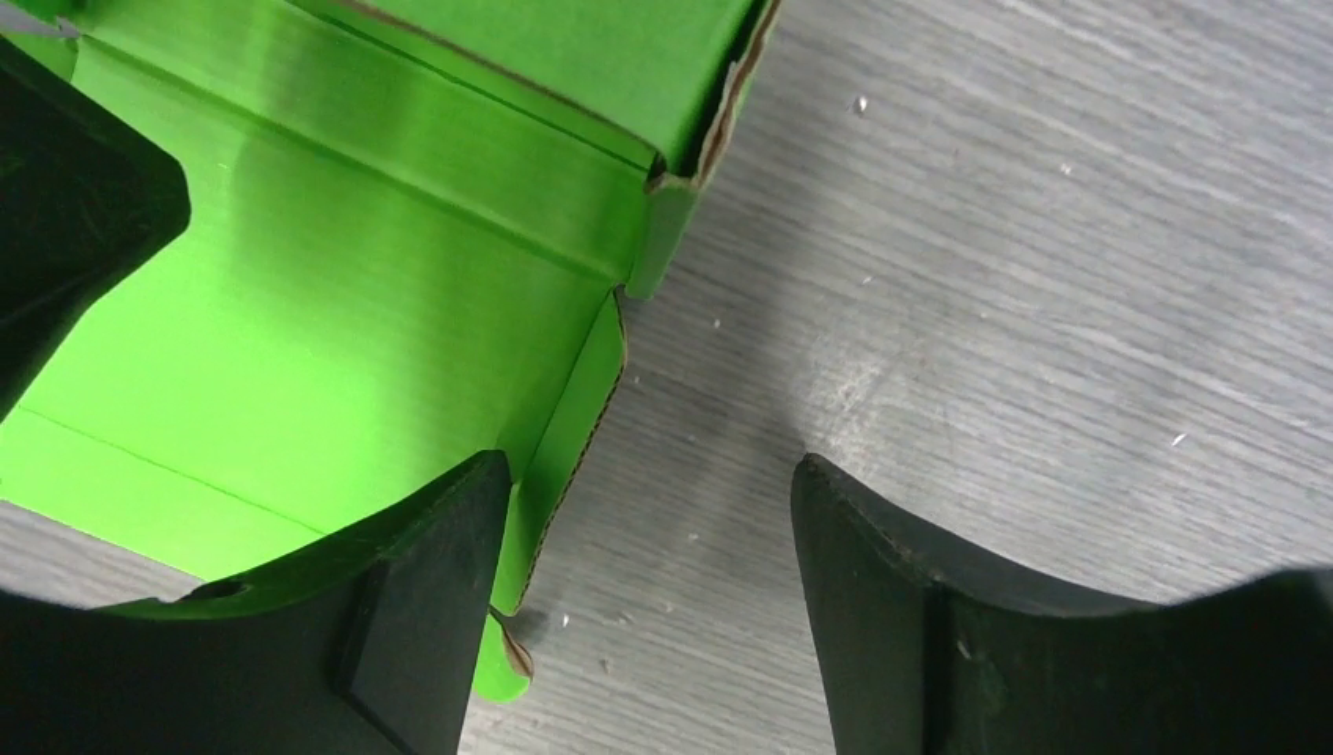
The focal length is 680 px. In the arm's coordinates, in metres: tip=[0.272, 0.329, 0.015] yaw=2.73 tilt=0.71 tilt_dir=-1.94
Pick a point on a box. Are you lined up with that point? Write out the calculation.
Box: pixel (451, 153)
Spot straight below the gripper: (645, 464)
Error right in the image ~ -0.039 m
Error up in the image ~ 0.067 m
Image right, in the arm's axes = (cos(yaw), sin(yaw)) = (cos(2.73), sin(2.73)) = (-0.916, 0.400)
Image up, in the arm's axes = (-sin(yaw), cos(yaw)) = (-0.400, -0.916)
Move = error right * image right + error up * image up = -0.039 * (-0.916, 0.400) + 0.067 * (-0.400, -0.916) = (0.009, -0.077) m
Goal = tip + move = (0.272, 0.329) + (0.009, -0.077) = (0.281, 0.252) m
Length of the move = sqrt(0.009**2 + (-0.077)**2) = 0.078 m
Lined up (within 0.02 m)? 0.078 >= 0.02, so no
